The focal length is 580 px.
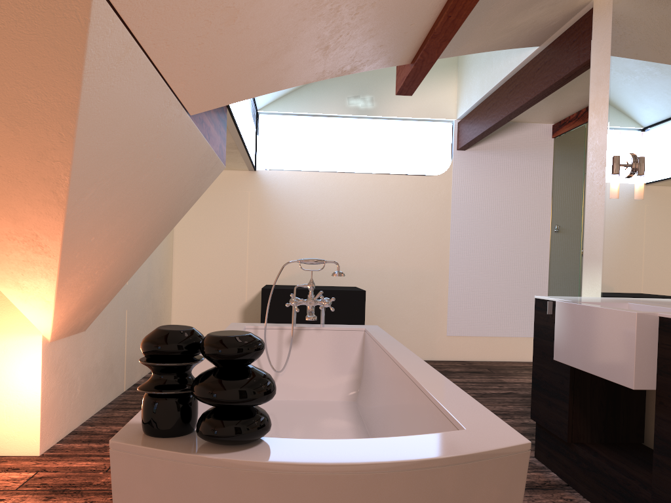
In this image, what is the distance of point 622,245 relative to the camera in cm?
287

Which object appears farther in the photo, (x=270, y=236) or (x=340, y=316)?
(x=270, y=236)

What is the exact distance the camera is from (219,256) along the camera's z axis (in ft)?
19.3

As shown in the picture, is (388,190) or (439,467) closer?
(439,467)

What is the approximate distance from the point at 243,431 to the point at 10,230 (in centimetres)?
144

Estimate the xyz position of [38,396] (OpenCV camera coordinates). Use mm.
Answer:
(-1462, 601, 2864)

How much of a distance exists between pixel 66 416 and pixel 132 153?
185 centimetres

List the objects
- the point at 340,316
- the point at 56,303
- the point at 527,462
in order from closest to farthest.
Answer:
the point at 527,462 → the point at 56,303 → the point at 340,316

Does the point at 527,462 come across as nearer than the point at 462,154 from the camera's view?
Yes

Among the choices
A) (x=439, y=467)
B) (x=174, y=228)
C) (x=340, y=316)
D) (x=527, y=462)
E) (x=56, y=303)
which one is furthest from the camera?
(x=174, y=228)

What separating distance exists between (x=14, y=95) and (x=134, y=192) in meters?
0.90

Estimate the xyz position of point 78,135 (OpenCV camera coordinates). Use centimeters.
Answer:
(-71, -39, 160)

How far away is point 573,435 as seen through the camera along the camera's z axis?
8.69 feet

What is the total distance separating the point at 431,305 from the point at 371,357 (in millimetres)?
3400

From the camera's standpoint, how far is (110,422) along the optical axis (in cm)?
349

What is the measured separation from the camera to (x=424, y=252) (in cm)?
602

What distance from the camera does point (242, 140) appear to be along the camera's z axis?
14.5 feet

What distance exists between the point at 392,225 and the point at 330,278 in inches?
33.1

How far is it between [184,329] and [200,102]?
4.36ft

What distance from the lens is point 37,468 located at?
8.91 ft

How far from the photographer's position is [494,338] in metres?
6.11

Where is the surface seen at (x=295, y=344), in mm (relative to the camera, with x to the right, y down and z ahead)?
(-206, 365, 3024)

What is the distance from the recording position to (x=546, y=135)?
20.1 ft
